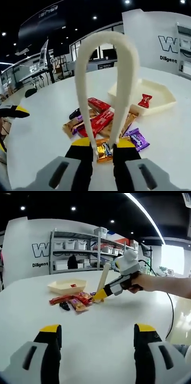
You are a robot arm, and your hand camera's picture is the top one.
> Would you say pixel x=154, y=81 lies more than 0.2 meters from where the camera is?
yep
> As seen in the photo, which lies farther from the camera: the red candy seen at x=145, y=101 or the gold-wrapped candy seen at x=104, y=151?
That's the red candy.
